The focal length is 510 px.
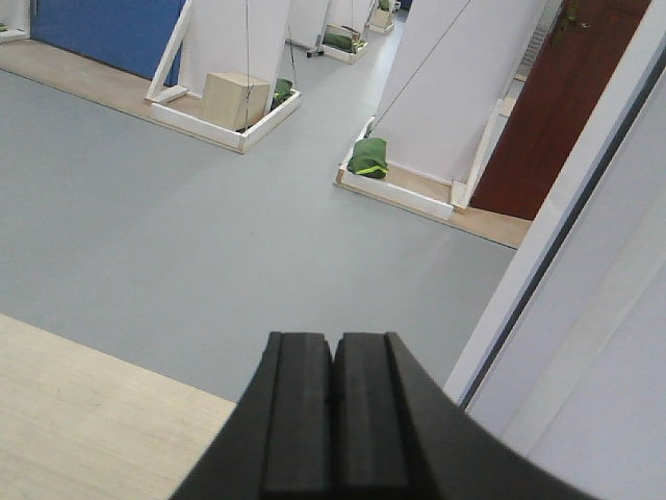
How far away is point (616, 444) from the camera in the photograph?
38.3 centimetres

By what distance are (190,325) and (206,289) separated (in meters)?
0.178

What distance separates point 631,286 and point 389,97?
2634 millimetres

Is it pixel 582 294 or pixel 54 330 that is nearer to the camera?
pixel 582 294

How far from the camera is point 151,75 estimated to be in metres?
3.094

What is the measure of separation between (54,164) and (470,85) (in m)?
2.022

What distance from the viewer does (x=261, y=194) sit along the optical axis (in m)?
2.313

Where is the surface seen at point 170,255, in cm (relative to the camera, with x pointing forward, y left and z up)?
(175.6, 55.2, -8.0)

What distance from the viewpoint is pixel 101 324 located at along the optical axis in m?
1.412

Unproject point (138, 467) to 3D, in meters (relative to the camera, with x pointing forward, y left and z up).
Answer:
(1.087, 0.405, -0.492)

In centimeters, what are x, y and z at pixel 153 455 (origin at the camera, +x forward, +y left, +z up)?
(111.6, 38.5, -48.1)

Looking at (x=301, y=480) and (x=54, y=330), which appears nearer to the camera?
(x=301, y=480)

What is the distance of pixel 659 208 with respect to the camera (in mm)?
303

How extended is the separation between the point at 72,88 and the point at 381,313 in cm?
206.5

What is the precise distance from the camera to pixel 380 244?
2218 millimetres

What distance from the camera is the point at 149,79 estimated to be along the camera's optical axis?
3.107 metres

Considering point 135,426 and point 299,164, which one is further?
point 299,164

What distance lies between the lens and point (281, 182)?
8.083 ft

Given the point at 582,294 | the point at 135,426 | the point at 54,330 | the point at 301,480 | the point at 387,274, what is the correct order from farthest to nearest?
the point at 387,274 → the point at 54,330 → the point at 135,426 → the point at 582,294 → the point at 301,480

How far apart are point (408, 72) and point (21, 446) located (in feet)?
7.803

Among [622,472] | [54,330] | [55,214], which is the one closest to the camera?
[622,472]

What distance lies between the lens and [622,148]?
0.295 m

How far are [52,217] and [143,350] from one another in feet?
2.304
